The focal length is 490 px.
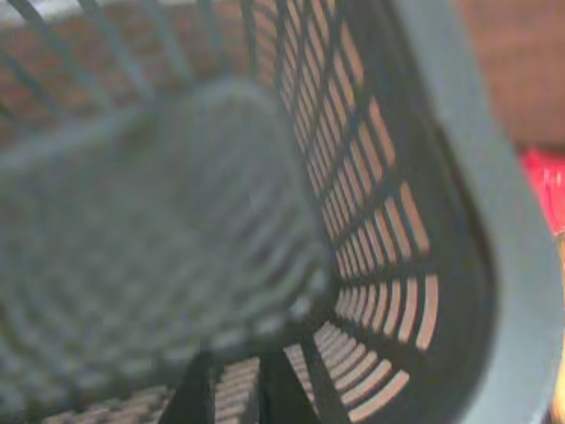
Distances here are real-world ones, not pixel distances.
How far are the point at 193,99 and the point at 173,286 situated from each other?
160mm

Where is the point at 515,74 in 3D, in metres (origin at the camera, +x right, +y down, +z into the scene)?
(0.204, -0.121, 0.443)

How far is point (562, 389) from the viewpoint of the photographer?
368 millimetres

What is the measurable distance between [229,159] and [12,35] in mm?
184

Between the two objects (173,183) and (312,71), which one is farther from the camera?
(173,183)

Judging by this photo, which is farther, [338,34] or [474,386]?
[338,34]

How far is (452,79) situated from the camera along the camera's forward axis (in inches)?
5.99

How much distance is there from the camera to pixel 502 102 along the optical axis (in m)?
0.44

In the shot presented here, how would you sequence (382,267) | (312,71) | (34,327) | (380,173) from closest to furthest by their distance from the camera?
(380,173) → (382,267) → (312,71) → (34,327)

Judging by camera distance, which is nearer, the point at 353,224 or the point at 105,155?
the point at 353,224

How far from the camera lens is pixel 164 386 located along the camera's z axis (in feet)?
1.25

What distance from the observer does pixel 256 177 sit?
407mm

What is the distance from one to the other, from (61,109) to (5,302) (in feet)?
0.56

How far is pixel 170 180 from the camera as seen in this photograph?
1.347 feet

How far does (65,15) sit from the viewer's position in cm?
29.5

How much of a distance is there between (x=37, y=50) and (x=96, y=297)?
19.7cm

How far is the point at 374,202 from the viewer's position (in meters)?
0.23

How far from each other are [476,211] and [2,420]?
40.0 centimetres

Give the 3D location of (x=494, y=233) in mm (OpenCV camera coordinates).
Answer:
(59, 6, 142)

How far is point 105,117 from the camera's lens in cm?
41.7

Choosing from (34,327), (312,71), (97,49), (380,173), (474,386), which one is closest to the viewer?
(474,386)

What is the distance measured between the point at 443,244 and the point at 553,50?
1.208 feet

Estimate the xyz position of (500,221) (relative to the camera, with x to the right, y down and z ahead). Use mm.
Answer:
(61, 3, 143)
